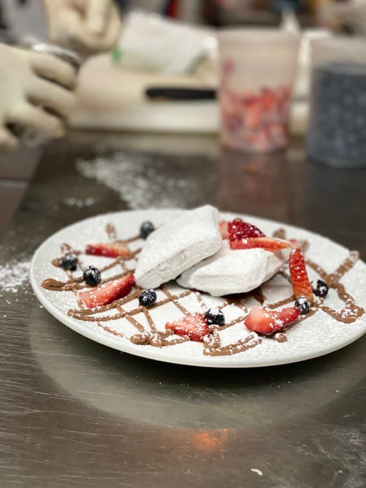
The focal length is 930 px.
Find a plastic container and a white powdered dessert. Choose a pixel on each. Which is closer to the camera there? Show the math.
Plastic container: at (256, 88), depth ≈ 107.3 cm
White powdered dessert: at (234, 270), depth ≈ 63.9 cm
Compare the depths: 63.9 < 107.3
Closer: white powdered dessert
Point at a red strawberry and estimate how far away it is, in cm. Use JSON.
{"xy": [260, 244], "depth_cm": 65.8}
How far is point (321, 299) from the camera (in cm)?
66.3
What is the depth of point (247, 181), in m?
1.020
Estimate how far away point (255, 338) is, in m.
0.602
